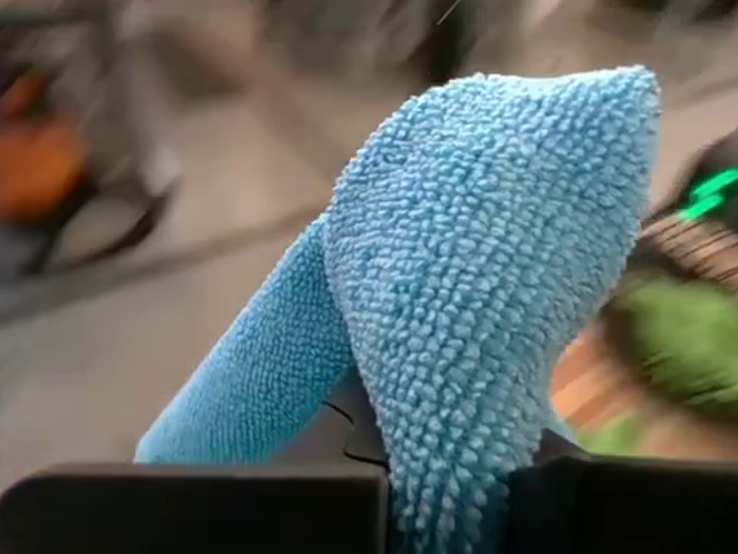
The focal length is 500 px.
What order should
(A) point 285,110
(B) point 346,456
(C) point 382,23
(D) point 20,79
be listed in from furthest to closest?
1. (C) point 382,23
2. (A) point 285,110
3. (D) point 20,79
4. (B) point 346,456

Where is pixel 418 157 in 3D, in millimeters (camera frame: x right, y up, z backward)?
(8, 18, -77)

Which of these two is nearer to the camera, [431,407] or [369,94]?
[431,407]

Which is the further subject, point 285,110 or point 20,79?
point 285,110

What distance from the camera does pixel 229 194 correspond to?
7.754ft

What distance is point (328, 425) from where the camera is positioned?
0.223ft

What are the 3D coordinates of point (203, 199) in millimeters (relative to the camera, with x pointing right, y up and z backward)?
(-772, 362, -2310)

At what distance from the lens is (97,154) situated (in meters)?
2.444

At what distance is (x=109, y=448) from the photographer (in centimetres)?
138.0

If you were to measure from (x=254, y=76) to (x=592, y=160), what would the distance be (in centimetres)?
367.0

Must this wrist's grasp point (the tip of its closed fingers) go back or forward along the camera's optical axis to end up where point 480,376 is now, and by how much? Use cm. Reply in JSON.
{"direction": "back", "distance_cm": 4.7}

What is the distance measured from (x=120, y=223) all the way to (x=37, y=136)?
1.469 feet

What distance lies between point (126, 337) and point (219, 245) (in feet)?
1.846

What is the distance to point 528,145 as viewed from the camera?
0.235 ft

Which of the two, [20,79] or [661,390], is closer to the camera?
[661,390]

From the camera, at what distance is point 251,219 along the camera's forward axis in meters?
2.239

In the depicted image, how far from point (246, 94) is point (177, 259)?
5.236ft

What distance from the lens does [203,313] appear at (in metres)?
1.800

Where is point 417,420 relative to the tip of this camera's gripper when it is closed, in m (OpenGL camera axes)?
(-0.002, 0.002, 0.047)

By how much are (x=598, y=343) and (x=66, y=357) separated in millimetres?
1597

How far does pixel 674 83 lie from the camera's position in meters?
3.905

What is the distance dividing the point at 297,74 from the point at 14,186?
2.102m

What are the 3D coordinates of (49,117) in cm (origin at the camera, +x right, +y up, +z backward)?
(-125.2, 62.4, -191.6)

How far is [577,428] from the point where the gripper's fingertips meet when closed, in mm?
514

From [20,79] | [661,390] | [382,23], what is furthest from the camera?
[382,23]

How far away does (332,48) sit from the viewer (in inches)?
145.53

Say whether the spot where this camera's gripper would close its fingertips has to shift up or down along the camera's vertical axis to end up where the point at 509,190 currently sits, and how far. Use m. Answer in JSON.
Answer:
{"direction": "up", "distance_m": 0.032}
